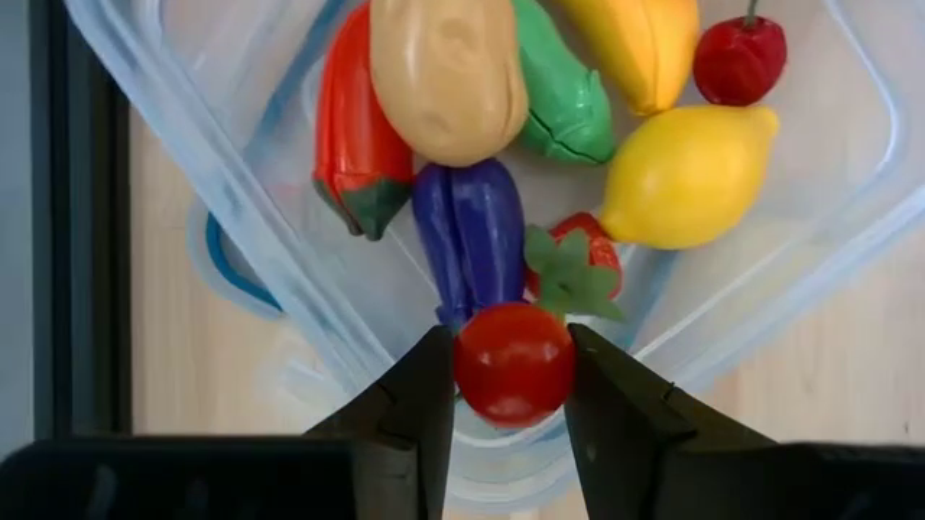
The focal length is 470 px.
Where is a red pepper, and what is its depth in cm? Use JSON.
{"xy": [347, 137], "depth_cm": 13.1}
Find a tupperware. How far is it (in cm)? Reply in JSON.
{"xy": [217, 165], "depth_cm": 16.6}
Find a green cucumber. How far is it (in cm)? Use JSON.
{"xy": [562, 94], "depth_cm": 14.0}
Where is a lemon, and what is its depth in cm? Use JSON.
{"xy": [687, 172], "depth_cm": 13.0}
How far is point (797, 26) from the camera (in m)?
0.189
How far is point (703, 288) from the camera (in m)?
0.185
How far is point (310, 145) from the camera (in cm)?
17.0
